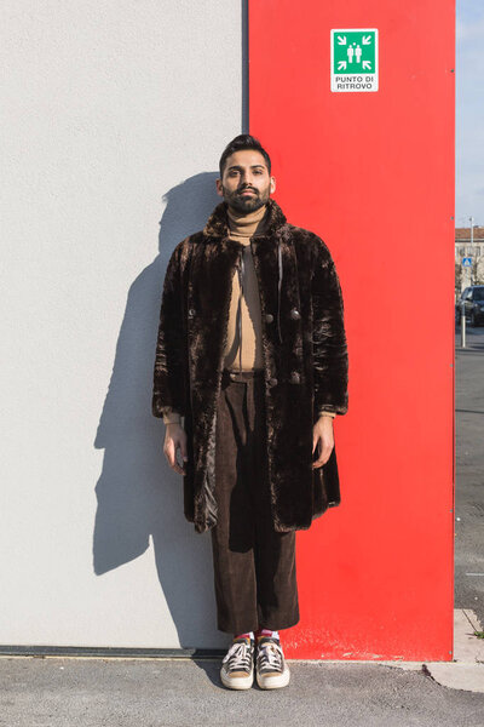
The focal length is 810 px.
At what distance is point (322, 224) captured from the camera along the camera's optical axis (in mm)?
3279

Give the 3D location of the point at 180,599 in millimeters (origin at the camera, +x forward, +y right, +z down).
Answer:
(3490, -264, 1015)

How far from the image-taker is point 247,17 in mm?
3275

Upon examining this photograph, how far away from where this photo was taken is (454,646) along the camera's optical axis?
3537 mm

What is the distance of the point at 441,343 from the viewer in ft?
10.7

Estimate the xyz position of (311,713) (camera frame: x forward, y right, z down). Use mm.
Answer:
(2967, 255, 1280)

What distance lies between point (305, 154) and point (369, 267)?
522 mm

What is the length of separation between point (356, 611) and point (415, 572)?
30cm

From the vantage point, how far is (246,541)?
10.5 ft

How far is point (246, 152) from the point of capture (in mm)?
3057

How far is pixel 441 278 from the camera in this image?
10.7ft

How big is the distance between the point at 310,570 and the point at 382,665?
49cm

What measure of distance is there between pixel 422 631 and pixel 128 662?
125 cm

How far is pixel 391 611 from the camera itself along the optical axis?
3389mm

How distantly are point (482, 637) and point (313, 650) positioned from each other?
2.63 ft

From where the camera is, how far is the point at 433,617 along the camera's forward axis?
3.38 m

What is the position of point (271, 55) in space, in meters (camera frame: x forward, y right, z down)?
(3.23, 0.12, -1.23)

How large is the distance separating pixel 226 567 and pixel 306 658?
23.1 inches
